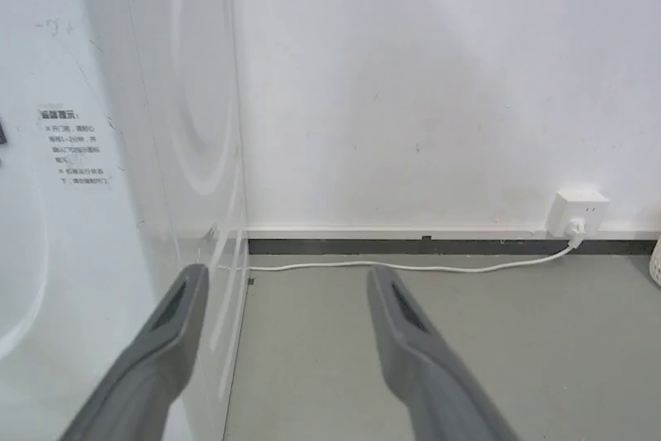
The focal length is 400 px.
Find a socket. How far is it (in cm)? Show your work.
Pixel: (576, 204)
Endpoints: (550, 213), (605, 214)
Apparent span = sqrt((605 - 550)^2 + (214 - 213)^2) = 55 px
Real span ≈ 10.9 cm
Distance = focal length * real span / apparent span = 400 * 10.9 / 55 = 79.3 cm
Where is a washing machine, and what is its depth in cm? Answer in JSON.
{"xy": [1, 163], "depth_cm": 27.0}
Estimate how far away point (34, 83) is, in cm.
21.9
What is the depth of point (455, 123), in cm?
74.4
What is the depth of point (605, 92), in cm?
70.1
